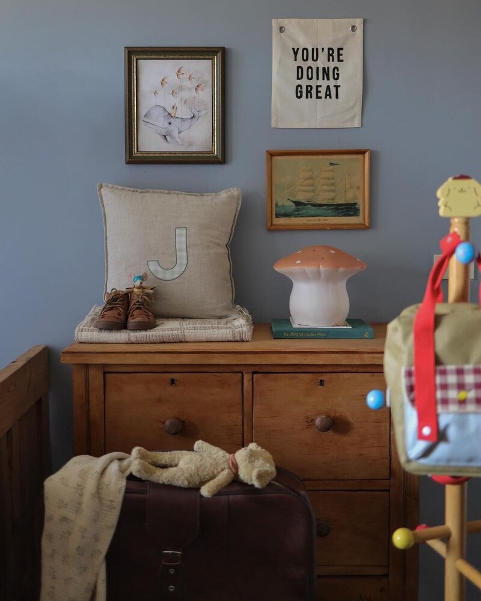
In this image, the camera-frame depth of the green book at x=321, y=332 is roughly 2.3 m.
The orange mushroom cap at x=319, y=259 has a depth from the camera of 2.3 m.
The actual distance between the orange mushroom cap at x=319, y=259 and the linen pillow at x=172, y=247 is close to 0.4 m.
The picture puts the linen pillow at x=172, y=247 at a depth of 2.4 m.
